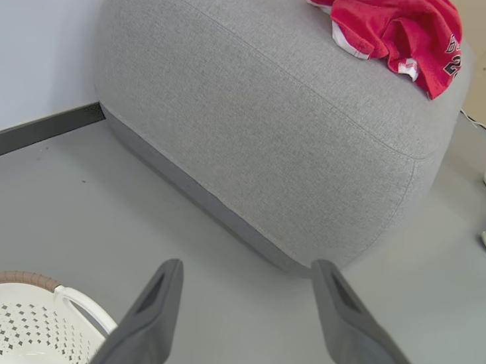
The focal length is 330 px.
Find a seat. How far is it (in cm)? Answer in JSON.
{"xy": [268, 126], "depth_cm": 41.1}
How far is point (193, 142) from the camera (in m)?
0.488
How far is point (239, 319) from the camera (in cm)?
53.4
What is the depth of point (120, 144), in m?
0.663
